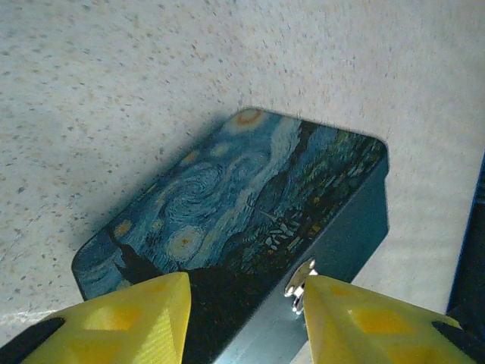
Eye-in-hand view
Sideways, where's the painted lid at x=227, y=197 compared to the fingertips (cm)?
1.1 cm left.
